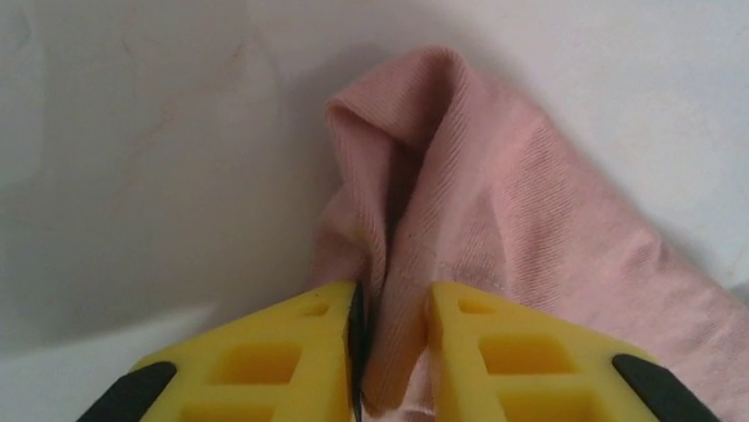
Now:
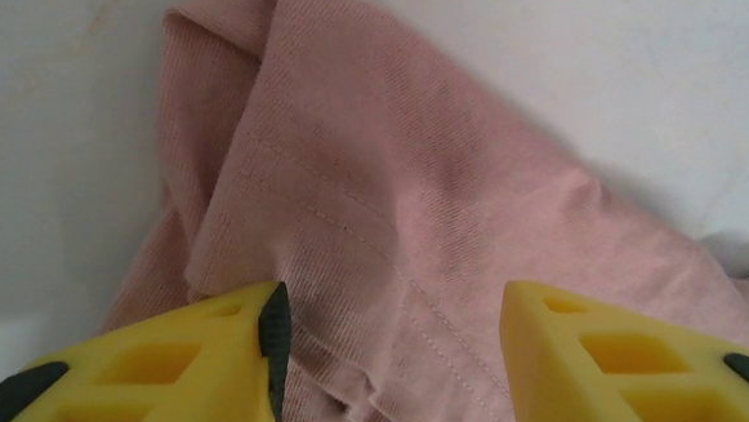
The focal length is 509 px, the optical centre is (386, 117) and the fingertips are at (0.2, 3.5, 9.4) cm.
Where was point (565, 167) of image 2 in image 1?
[634, 229]
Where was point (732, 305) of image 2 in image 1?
out of view
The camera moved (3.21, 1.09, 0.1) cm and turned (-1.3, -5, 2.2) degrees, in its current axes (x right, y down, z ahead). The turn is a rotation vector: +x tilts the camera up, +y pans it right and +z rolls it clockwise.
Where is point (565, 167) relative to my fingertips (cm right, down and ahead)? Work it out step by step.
In image 1: (634, 229)
Lens distortion: small
With the camera's turn undone = (634, 229) rotated by (1.3, 5, -2.2) degrees = (694, 211)
Parallax in x = 694 - 565 = 129 px
Pixels from centre = 694 - 386 = 308 px
Depth = (focal length × move right - pixels from centre × move ahead) / parallax = (509 × 3.21 - 308 × 0.1) / 129 = (1633.89 - 30.8) / 129 = 1603.09 / 129 = 12.4 cm
Right of the camera = (x - centre x) × depth / focal length = (565 - 386) × 12.4 / 509 = 4.4 cm
Down from the camera = (y - centre y) × depth / focal length = (167 - 117) × 12.4 / 509 = 1.2 cm
Offset = (right, down, depth) - fingertips = (4.4, 1.2, 12.4) - (0.2, 3.5, 9.4) = (4.2, -2.3, 3.0) cm
Would the fingertips close on that exact spot? no
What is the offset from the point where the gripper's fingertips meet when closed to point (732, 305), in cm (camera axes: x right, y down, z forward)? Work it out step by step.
In image 1: out of view, so can't triangulate
Estimated depth ≈ 14.2 cm
Right of the camera ≈ 9.8 cm
Down from the camera ≈ 5.3 cm
Offset = (right, down, depth) - fingertips = (9.8, 5.3, 14.2) - (0.2, 3.5, 9.4) = (9.6, 1.8, 4.8) cm
Would the fingertips close on that exact spot? no
